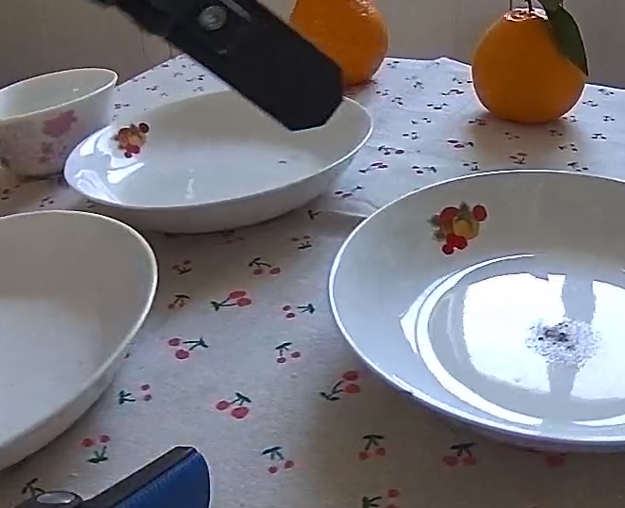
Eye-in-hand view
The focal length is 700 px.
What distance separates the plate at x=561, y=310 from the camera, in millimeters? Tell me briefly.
The plate at x=561, y=310 lies at roughly 277 millimeters from the camera.
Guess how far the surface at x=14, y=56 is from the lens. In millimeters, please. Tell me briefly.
From the viewpoint of this photo, the surface at x=14, y=56 is 1753 millimeters away.
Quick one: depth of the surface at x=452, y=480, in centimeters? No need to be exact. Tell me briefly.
The estimated depth of the surface at x=452, y=480 from the camera is 21 centimeters.
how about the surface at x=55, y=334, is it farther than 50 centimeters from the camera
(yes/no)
No
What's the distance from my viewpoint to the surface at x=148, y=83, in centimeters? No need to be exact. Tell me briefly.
The distance from the camera to the surface at x=148, y=83 is 63 centimeters.
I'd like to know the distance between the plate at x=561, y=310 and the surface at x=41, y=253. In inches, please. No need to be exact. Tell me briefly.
Measured in 3D, the distance from the plate at x=561, y=310 to the surface at x=41, y=253 is 10 inches.
